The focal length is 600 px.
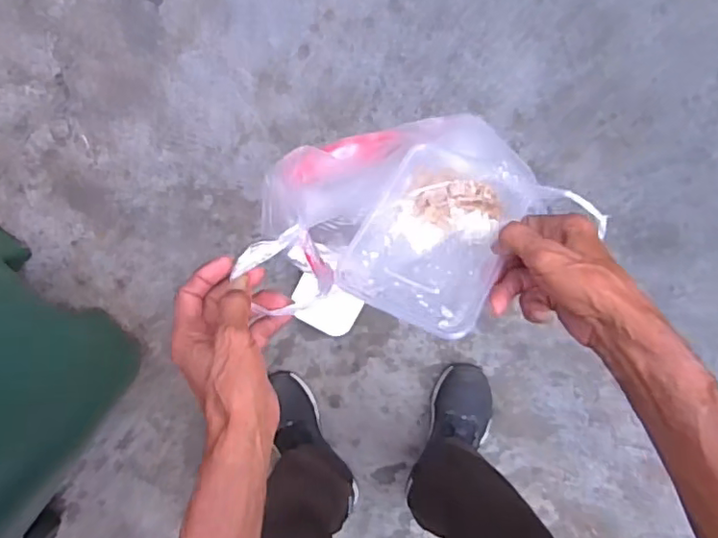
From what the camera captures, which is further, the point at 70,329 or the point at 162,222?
the point at 162,222

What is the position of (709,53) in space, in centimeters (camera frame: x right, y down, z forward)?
(57.6, -35.6, 103.3)

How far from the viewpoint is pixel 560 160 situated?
1064 mm

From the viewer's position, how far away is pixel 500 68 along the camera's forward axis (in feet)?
3.359

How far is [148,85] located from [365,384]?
659 millimetres

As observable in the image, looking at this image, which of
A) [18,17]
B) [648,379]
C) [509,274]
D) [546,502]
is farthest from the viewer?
[546,502]

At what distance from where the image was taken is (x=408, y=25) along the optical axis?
101.2 cm

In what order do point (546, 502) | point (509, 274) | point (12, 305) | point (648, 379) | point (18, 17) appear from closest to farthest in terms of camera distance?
point (648, 379) < point (509, 274) < point (12, 305) < point (18, 17) < point (546, 502)

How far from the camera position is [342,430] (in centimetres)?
112.5

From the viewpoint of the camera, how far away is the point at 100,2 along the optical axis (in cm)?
98.8

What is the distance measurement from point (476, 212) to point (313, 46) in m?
0.611

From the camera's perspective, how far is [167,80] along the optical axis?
3.335 feet

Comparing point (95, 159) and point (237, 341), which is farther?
point (95, 159)

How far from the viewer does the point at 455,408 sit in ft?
3.557

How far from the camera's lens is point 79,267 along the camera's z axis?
1.064m

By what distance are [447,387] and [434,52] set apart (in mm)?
585

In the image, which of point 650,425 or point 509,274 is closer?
point 650,425

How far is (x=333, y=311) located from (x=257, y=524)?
2.122 feet

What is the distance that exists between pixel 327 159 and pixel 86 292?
0.673 meters

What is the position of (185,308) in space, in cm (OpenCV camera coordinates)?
(-13.5, 3.1, 45.6)

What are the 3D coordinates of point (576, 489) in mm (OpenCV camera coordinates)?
(405, 414, 1156)

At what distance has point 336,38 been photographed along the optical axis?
1010 mm

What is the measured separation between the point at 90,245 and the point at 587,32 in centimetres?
94.0
